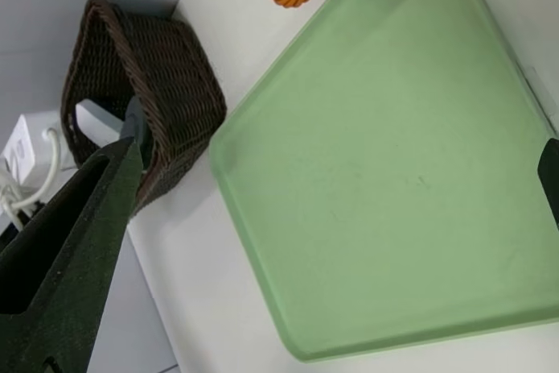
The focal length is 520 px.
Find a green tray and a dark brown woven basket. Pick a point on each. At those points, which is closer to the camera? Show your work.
Green tray: at (376, 146), depth ≈ 40.8 cm
Dark brown woven basket: at (140, 57), depth ≈ 52.0 cm
Comparison: 40.8 < 52.0
Closer: green tray
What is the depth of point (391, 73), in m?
0.379
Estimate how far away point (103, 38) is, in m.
0.584
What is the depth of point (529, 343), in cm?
33.9
